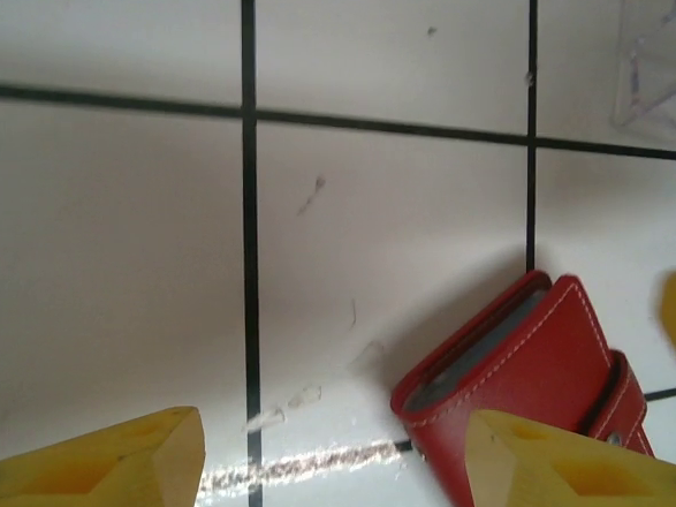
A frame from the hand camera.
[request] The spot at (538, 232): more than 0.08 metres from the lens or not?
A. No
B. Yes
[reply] B
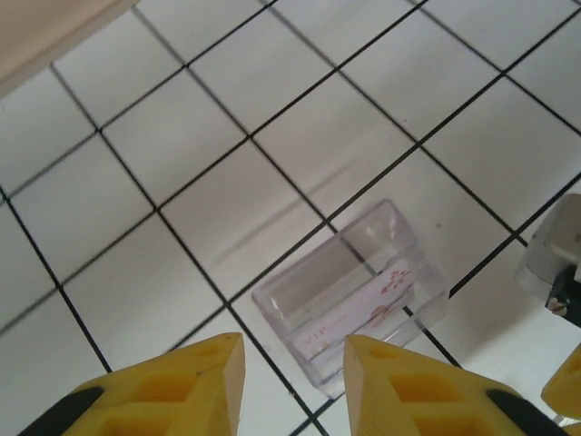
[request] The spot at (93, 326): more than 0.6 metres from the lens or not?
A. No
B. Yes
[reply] A
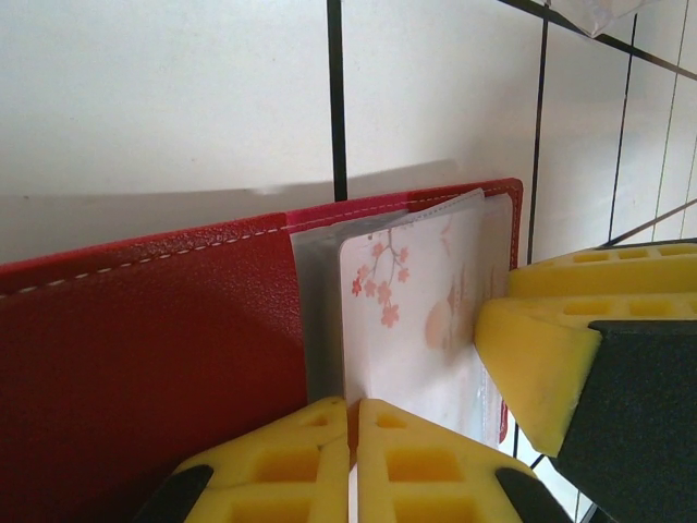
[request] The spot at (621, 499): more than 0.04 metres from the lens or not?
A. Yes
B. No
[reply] A
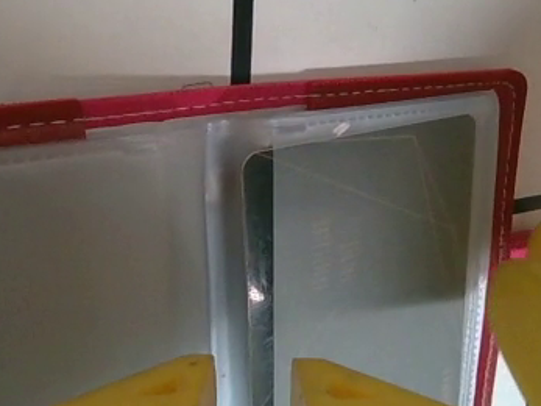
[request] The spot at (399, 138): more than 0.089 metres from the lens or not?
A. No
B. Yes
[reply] B
